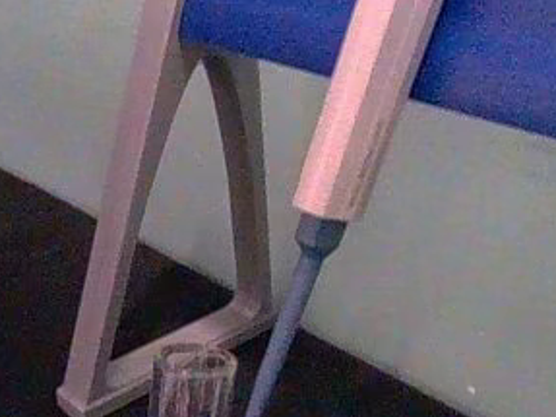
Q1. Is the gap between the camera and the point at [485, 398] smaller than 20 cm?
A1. nope

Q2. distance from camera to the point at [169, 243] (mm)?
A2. 583 mm

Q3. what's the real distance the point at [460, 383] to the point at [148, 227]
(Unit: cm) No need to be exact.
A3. 26 cm

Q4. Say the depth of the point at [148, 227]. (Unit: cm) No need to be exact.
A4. 59 cm

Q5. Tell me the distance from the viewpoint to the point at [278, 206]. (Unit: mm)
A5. 504 mm

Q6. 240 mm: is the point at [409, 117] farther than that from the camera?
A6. yep

